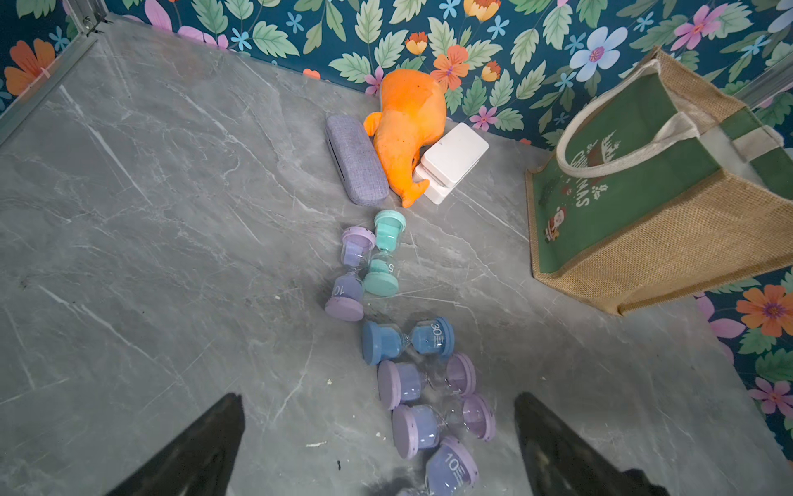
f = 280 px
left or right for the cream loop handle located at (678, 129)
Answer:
right
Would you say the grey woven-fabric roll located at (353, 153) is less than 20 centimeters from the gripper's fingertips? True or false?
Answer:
False.
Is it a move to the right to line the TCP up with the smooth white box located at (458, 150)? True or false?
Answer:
True.
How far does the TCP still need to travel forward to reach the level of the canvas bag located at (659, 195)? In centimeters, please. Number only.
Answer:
23.6
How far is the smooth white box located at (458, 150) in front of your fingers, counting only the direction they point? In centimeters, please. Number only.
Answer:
40.8
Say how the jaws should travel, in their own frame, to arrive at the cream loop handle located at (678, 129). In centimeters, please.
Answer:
right: 31.0, up: 6.1, forward: 24.9
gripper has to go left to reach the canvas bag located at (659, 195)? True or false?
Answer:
False.
